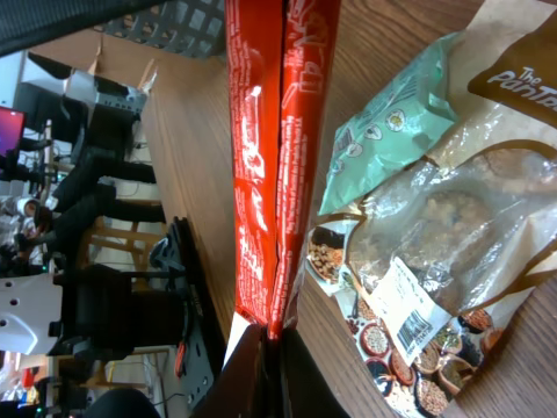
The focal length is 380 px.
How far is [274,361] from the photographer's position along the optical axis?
3.27 inches

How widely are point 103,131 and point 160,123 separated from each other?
2940 mm

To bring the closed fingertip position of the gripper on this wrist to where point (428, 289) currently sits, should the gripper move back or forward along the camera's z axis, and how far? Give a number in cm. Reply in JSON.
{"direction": "forward", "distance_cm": 10.9}

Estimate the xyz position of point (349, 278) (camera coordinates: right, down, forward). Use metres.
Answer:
(0.049, 0.047, 0.259)

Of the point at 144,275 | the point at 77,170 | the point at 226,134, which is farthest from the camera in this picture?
the point at 77,170

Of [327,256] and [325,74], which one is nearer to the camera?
[325,74]

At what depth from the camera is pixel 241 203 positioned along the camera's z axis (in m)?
0.084

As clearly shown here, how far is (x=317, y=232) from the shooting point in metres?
0.288

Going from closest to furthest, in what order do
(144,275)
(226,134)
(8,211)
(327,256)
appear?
(327,256), (144,275), (226,134), (8,211)

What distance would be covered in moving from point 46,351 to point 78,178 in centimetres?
174.6

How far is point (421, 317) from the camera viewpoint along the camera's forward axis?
0.202 m

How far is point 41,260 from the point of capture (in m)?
1.537

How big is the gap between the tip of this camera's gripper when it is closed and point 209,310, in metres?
0.362

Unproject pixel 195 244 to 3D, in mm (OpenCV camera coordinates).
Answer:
(-112, 48, 511)

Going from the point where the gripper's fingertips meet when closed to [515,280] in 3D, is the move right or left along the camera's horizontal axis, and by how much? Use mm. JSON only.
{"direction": "right", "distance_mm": 120}

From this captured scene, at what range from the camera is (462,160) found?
0.214m

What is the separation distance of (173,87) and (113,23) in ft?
0.989

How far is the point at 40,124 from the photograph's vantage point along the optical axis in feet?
8.349

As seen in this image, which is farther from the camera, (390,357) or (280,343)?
(390,357)

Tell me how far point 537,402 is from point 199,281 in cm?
35.9

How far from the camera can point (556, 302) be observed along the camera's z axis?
185 mm

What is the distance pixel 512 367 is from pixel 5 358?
1858 mm

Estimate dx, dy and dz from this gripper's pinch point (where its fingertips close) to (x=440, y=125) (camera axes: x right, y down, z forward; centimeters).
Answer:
(8.4, -7.7, 9.9)

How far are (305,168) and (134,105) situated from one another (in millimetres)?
3788

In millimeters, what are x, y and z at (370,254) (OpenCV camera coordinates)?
(59, 29, 241)

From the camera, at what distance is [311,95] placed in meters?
0.071

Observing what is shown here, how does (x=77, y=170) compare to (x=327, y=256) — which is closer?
(x=327, y=256)
